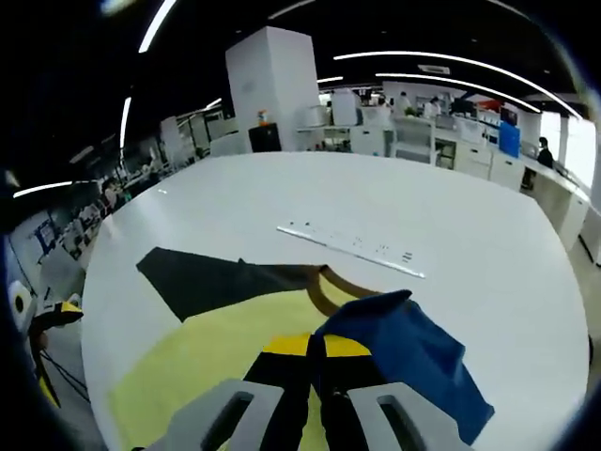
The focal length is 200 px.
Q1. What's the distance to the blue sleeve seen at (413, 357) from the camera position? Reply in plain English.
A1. From the viewpoint of this photo, the blue sleeve seen at (413, 357) is 6.1 in away.

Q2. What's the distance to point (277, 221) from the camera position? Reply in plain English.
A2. From the viewpoint of this photo, point (277, 221) is 16.7 in away.

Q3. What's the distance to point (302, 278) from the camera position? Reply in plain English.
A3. From the viewpoint of this photo, point (302, 278) is 11.1 in away.

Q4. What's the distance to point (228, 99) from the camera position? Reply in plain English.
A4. From the viewpoint of this photo, point (228, 99) is 106.8 in away.

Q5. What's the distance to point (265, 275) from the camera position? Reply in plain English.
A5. From the viewpoint of this photo, point (265, 275) is 11.7 in away.

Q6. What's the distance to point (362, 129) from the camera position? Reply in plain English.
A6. From the viewpoint of this photo, point (362, 129) is 73.7 in away.

